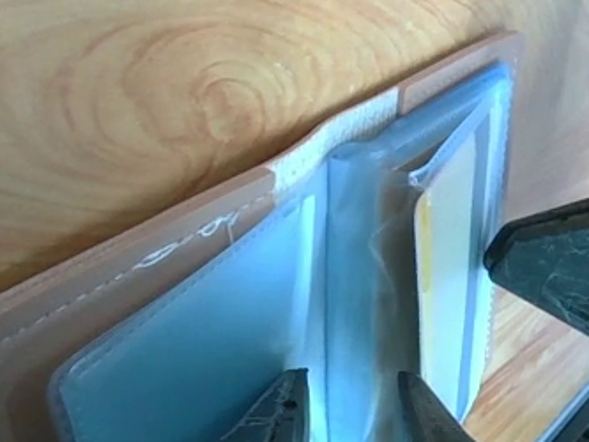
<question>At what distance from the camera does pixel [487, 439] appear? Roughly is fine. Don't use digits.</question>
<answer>Twenty-nine centimetres</answer>
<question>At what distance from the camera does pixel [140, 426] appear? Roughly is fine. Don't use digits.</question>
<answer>Ten centimetres</answer>
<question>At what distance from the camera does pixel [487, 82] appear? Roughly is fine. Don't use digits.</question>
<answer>Eighteen centimetres</answer>
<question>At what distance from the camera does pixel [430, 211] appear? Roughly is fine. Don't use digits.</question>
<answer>Fourteen centimetres</answer>
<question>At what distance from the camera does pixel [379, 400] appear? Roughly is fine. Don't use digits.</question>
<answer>Fifteen centimetres</answer>
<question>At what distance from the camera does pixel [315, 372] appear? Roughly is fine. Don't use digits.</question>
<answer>Fifteen centimetres</answer>
